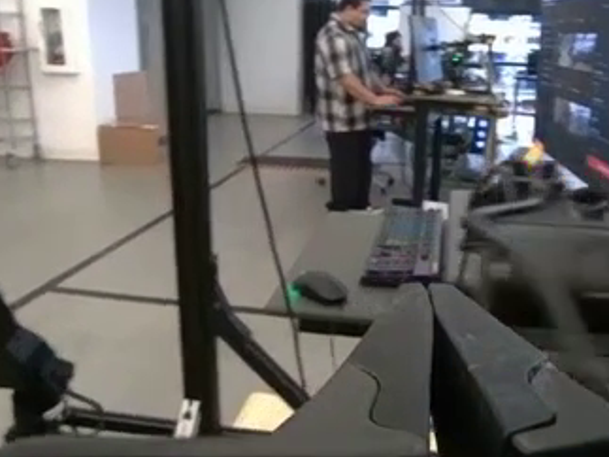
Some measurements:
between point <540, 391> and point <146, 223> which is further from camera point <146, 223>
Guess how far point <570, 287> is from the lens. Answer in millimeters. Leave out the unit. 278
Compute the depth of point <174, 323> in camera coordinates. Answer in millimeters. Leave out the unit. 3023
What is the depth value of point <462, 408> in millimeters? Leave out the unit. 79
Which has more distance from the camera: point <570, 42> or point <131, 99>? point <131, 99>
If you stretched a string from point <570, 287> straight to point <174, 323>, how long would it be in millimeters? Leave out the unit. 2872
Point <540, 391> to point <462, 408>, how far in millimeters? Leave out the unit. 15
